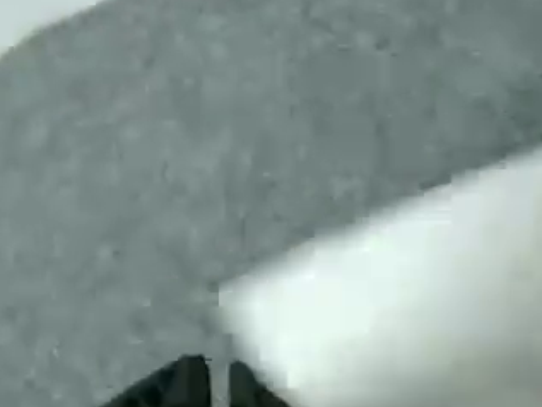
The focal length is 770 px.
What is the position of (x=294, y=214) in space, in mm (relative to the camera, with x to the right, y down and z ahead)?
(9, 4, 294)

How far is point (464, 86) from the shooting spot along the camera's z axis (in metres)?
0.293

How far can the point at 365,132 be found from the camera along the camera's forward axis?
0.299 metres

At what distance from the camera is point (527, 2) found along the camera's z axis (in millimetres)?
299

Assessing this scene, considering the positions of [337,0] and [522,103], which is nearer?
[522,103]

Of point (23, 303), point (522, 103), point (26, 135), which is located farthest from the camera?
point (26, 135)

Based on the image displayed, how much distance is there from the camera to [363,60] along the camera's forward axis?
314 millimetres

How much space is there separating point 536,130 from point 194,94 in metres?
0.142

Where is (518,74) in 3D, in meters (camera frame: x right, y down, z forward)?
(0.090, -0.047, 0.287)

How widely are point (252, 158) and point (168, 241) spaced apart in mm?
48

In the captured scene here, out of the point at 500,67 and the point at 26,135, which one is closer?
the point at 500,67

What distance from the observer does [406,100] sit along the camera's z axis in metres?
0.299

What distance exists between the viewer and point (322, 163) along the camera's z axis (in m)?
0.300

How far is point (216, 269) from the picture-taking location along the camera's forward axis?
0.969 feet

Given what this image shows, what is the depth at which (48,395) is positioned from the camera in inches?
11.69

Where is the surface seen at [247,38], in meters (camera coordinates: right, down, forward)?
(-0.010, -0.071, 0.341)

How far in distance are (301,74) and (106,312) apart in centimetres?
12.5

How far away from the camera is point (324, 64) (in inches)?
12.60

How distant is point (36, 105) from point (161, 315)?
0.440 feet

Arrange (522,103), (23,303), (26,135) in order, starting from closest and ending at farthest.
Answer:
(522,103), (23,303), (26,135)

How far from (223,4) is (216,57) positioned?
0.028m

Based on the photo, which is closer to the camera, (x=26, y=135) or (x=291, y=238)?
(x=291, y=238)

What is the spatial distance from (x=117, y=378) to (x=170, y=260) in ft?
0.164
